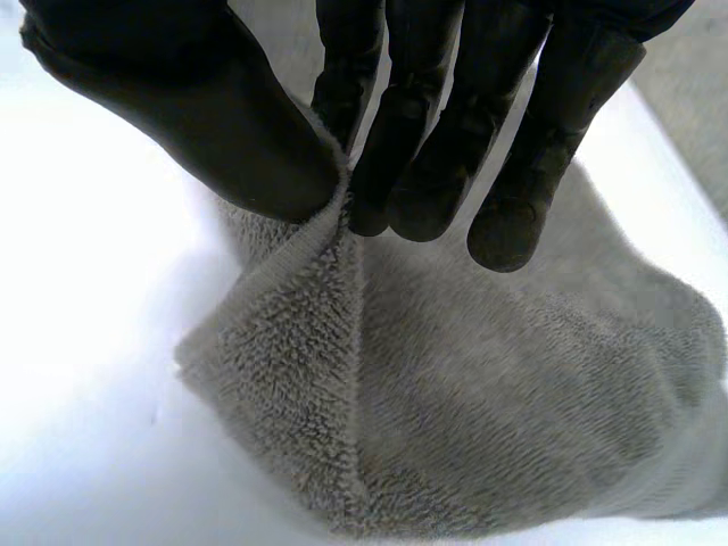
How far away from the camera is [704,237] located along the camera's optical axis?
491 millimetres

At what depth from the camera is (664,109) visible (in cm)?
58.7

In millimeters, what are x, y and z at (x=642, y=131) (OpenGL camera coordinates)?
(354, 173, -557)

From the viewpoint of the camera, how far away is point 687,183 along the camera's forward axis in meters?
0.54

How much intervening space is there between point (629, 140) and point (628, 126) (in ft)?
0.09

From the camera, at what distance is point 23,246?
225 millimetres

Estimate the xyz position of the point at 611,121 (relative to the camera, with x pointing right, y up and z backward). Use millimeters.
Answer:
(301, 177, -532)

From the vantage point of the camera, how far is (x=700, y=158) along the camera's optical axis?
1.810ft

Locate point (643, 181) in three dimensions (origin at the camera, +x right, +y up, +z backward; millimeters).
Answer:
(315, 98, -494)

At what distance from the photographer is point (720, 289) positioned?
1.486ft

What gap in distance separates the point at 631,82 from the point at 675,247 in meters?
0.30

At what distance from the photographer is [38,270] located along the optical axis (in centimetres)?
22.3

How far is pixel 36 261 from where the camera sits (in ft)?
0.73

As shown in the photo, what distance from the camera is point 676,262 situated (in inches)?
17.45

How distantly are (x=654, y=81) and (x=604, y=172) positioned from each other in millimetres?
246
